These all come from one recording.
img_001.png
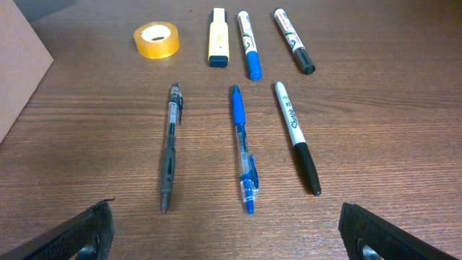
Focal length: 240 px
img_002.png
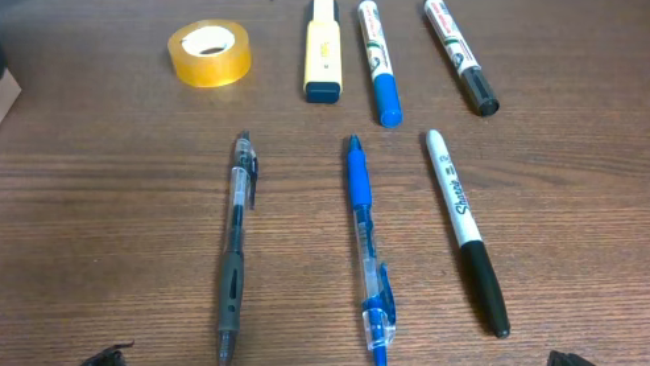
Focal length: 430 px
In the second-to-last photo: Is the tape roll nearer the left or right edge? Left.
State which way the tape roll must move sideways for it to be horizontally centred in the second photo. Right.
